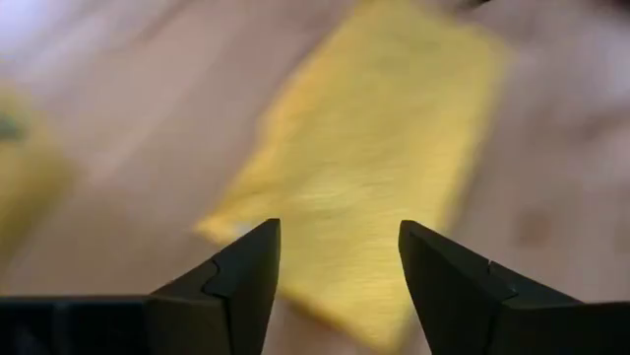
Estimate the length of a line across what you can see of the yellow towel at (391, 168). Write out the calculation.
Physical span ≈ 16.6 cm
Endpoints: (276, 101), (456, 206)
Apparent span = sqrt((456 - 276)^2 + (206 - 101)^2) = 208 px
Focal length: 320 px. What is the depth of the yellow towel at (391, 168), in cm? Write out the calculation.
Depth = focal length * physical span / apparent span = 320 * 16.6 / 208 = 25.5 cm
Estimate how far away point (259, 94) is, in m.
0.245
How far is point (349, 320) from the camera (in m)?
0.210
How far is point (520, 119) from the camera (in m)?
0.305
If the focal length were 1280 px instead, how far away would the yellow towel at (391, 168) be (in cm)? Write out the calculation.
Depth = focal length * physical span / apparent span = 1280 * 16.6 / 208 = 102.2 cm
